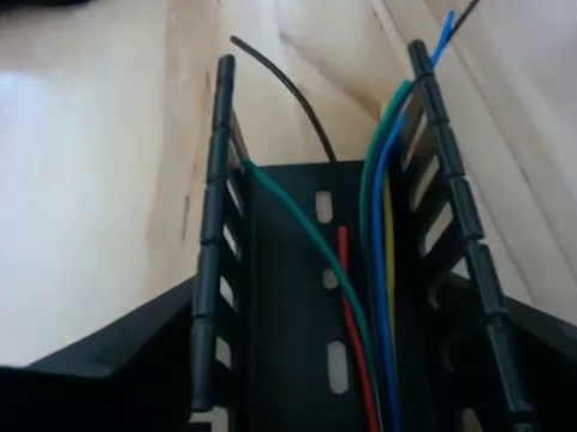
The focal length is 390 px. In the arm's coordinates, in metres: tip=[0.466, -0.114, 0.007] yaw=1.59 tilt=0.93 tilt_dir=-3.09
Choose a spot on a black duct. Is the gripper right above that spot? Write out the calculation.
Black duct: at (331, 299)
Spot straight below the gripper: (326, 287)
Gap right in the picture ≈ 0.001 m
Gap up in the picture ≈ -0.004 m
Picture right, in the arm's axes = (cos(yaw), sin(yaw)) = (cos(1.59), sin(1.59)) = (-0.019, 1.000)
Picture up, in the arm's axes = (-sin(yaw), cos(yaw)) = (-1.000, -0.019)
Move = gap right × picture right + gap up × picture up = 0.001 × (-0.019, 1.000) + (-0.004) × (-1.000, -0.019) = (0.004, 0.001) m
Goal = tip + move = (0.466, -0.114) + (0.004, 0.001) = (0.470, -0.113) m
Distance to move = √(0.004² + 0.001²) = 0.004 m
Lined up (within 0.02 m)? 0.004 < 0.02, so yes
